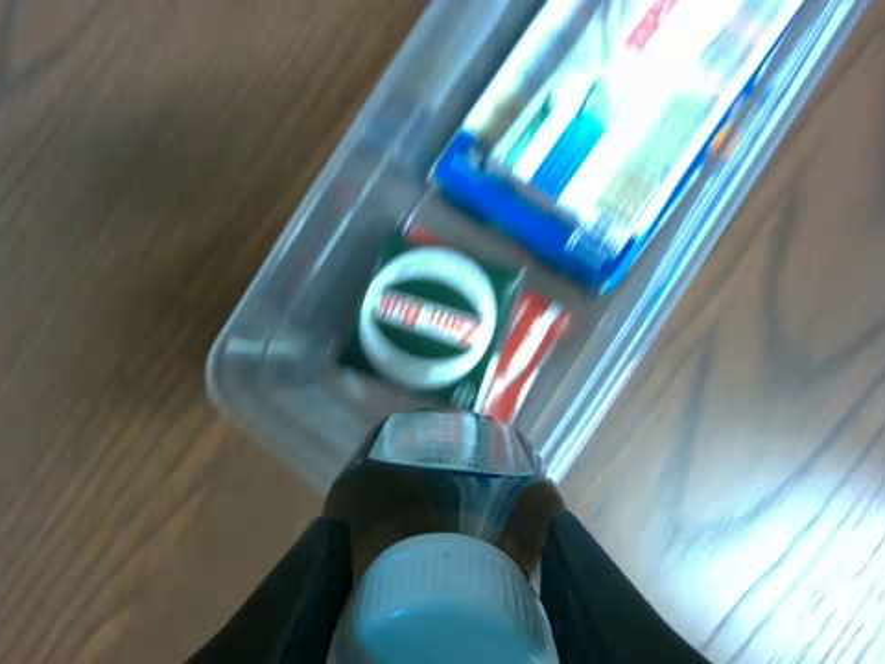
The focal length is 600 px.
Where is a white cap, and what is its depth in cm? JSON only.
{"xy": [443, 605], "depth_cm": 7.2}
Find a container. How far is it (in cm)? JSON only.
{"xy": [299, 399], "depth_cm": 31.9}
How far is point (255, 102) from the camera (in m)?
0.338
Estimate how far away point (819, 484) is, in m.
0.280
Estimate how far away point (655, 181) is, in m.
0.266
